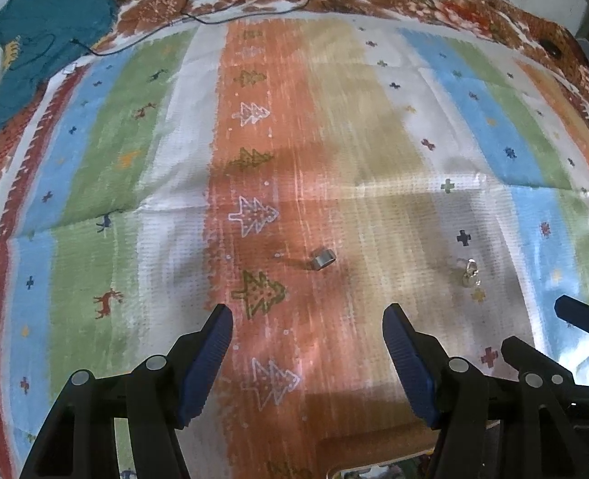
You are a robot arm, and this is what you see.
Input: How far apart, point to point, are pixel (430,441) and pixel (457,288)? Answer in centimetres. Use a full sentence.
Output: A straight line from pixel (430,441) to pixel (457,288) would be 13.8 cm long.
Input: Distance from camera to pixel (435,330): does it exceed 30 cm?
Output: No.
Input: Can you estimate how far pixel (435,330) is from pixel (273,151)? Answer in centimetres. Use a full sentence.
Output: As the crow flies, pixel (273,151) to pixel (435,330) is 22.3 cm.
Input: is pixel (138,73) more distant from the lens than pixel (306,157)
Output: Yes.
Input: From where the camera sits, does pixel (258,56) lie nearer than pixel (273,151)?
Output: No.
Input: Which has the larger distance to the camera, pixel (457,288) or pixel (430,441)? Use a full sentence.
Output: Of the two, pixel (457,288) and pixel (430,441), the farther is pixel (457,288).
